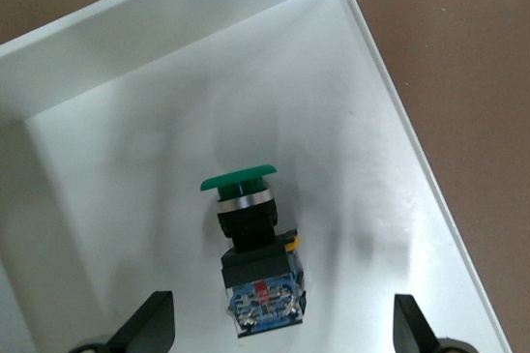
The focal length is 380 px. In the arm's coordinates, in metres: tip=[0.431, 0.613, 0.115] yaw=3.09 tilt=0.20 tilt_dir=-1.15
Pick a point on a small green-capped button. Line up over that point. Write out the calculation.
Small green-capped button: pixel (254, 248)
Going straight down, the gripper lands at: (291, 294)
Error right in the picture ~ -0.018 m
Error up in the picture ~ 0.022 m
Picture right, in the arm's axes = (cos(yaw), sin(yaw)) = (cos(3.09), sin(3.09)) = (-0.999, 0.052)
Picture up, in the arm's axes = (-sin(yaw), cos(yaw)) = (-0.052, -0.999)
Move = error right * picture right + error up * picture up = -0.018 * (-0.999, 0.052) + 0.022 * (-0.052, -0.999) = (0.017, -0.023) m
Target = tip + move = (0.431, 0.613) + (0.017, -0.023) = (0.448, 0.590) m
Length of the move = sqrt(0.017**2 + (-0.023)**2) = 0.029 m
Already lined up (within 0.02 m)? 0.029 >= 0.02, so no
